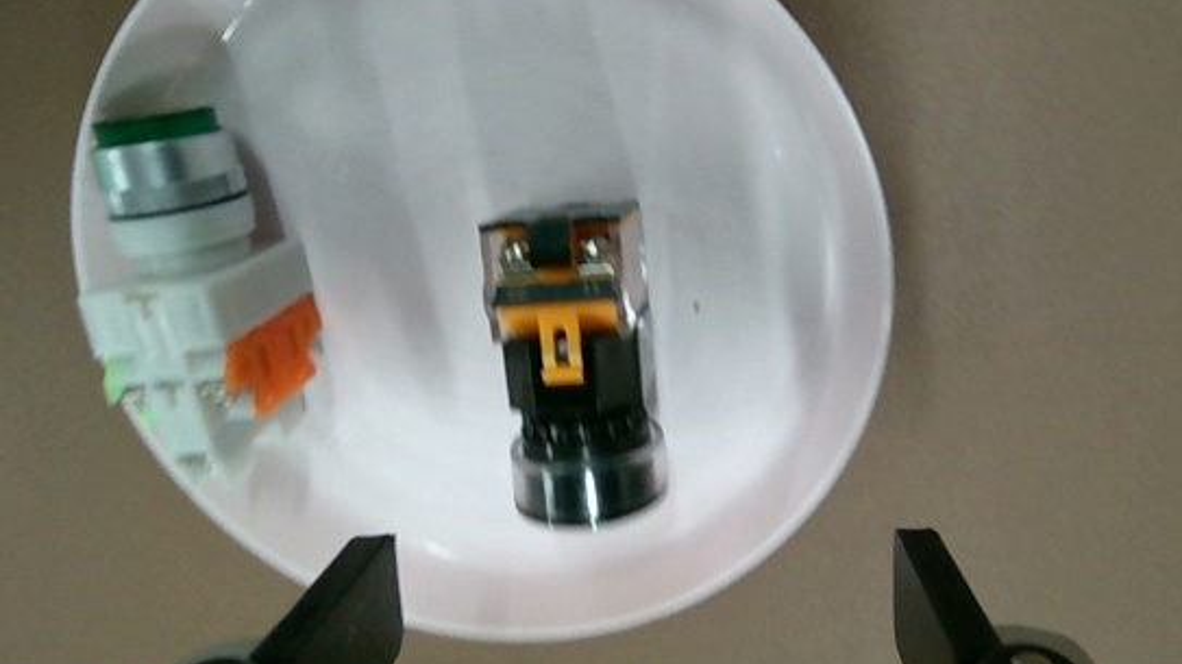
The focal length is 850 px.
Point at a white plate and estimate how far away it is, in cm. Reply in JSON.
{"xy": [741, 107], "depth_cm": 18.8}
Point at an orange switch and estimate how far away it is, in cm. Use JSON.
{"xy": [573, 362], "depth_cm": 17.0}
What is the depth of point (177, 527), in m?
0.233
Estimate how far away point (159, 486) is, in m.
0.229
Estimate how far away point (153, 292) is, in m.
0.173
